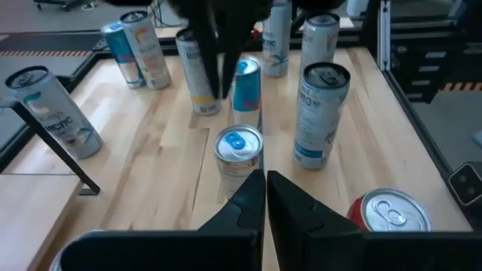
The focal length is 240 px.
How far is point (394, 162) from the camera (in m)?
0.378
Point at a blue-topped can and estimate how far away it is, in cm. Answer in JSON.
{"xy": [239, 151], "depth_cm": 24.7}
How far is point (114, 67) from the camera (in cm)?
64.6
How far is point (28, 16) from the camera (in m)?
3.380
